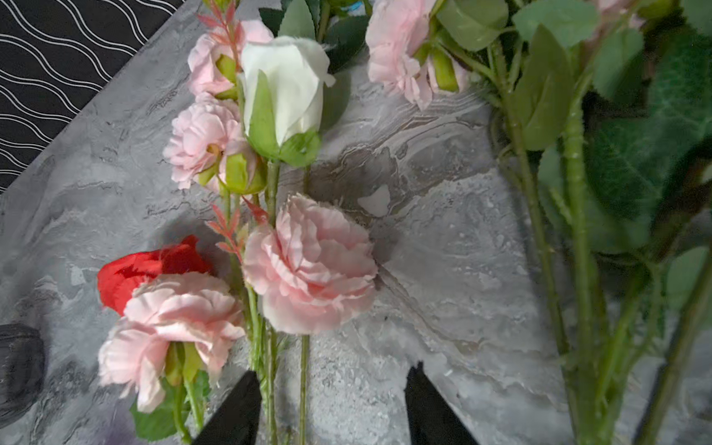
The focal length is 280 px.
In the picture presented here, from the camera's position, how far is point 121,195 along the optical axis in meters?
0.297

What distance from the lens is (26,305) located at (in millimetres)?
333

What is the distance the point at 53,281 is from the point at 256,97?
0.392 metres

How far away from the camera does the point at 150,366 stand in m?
0.139

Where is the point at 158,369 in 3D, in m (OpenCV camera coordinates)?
(-0.107, 0.074, 0.143)

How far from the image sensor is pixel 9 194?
417 millimetres

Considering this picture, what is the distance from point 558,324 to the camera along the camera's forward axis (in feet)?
0.443

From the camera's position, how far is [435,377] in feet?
0.505

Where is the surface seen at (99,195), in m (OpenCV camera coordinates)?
(-0.308, -0.030, 0.314)

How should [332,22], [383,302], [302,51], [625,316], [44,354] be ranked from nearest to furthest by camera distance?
[625,316]
[302,51]
[383,302]
[332,22]
[44,354]

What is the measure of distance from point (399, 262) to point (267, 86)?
11.5 centimetres

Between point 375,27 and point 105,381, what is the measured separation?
0.226 m

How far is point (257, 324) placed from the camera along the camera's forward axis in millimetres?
164

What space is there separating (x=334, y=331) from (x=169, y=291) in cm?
9.8

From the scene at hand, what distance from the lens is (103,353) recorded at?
138 millimetres

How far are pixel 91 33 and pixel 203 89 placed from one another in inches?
11.76

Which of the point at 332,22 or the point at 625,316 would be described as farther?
the point at 332,22

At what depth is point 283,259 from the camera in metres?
0.129

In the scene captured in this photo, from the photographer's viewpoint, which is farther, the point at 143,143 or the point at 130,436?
the point at 143,143

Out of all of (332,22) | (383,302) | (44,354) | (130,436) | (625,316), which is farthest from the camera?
(44,354)

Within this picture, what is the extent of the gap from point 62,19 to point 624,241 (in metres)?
0.548

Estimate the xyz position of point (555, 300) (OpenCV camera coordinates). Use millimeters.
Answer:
(91, 34, 137)
